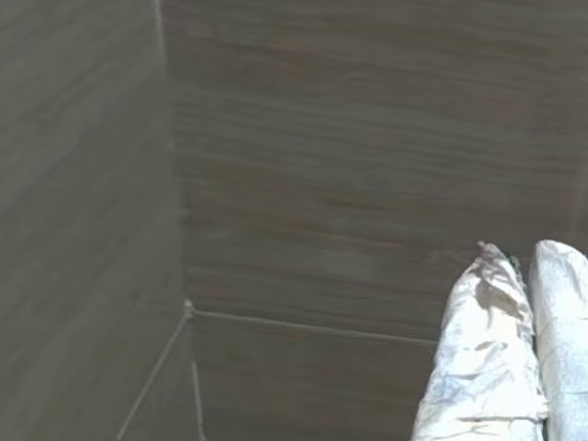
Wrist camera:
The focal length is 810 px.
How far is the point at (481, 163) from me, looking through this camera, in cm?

It's about 51.1 cm away.

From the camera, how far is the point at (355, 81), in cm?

Somewhere near 50.8 cm.

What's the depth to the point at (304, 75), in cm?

Estimated at 51.4 cm.

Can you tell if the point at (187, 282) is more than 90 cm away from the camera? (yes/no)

No

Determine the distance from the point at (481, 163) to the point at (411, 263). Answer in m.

0.077 m

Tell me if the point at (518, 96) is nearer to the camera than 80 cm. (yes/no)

Yes

